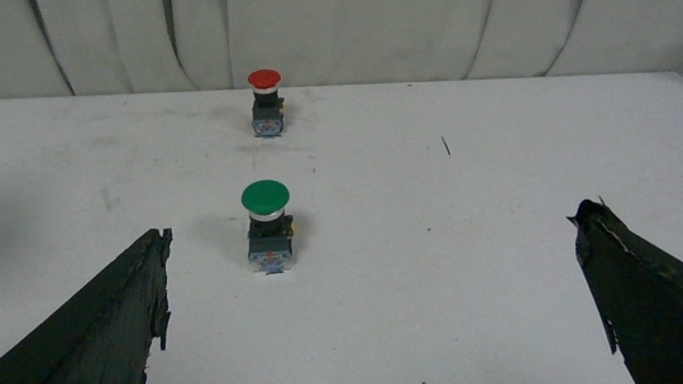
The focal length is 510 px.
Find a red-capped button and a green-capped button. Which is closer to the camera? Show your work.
Red-capped button: pixel (262, 80), depth ≈ 58.1 cm
Green-capped button: pixel (264, 197), depth ≈ 40.6 cm
Compare the depths: 40.6 < 58.1
Closer: green-capped button
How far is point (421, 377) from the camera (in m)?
0.350
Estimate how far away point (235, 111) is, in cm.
66.7
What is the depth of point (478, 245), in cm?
45.4
